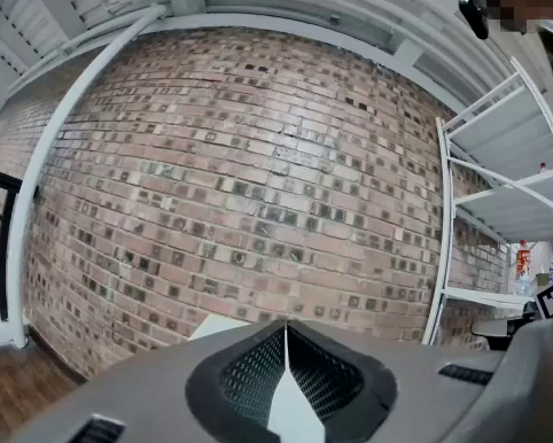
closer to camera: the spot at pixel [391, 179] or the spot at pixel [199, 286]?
the spot at pixel [199, 286]
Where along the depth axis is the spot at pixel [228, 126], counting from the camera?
about 66.6 centimeters
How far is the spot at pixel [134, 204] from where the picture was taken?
about 59.0 centimeters
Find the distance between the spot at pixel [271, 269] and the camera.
about 58.3 centimeters
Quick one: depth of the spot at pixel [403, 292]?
about 59.3 centimeters
